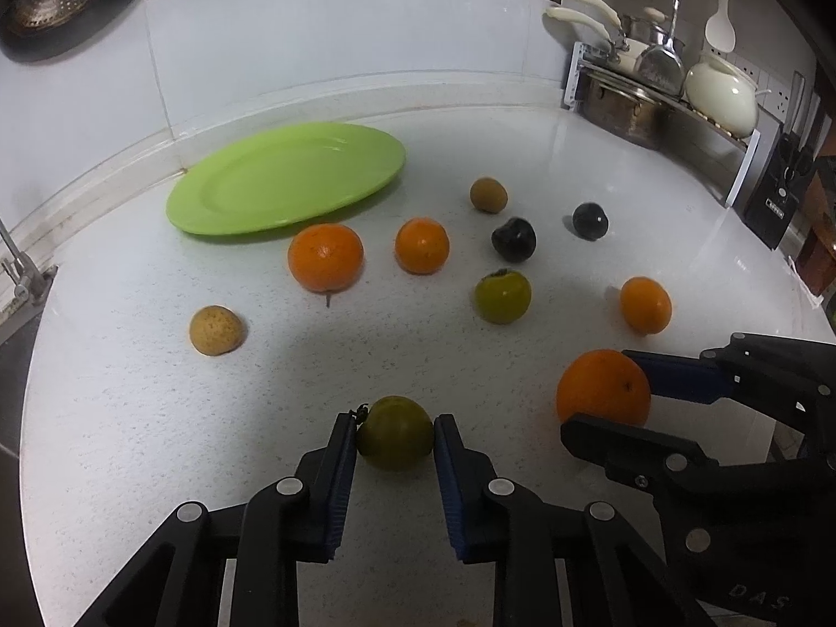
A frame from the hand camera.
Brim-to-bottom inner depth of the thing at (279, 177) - 0.6 inches
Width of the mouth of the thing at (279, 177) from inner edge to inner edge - 7.5 inches
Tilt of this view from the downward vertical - 41 deg
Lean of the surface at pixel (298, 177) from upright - 90 deg
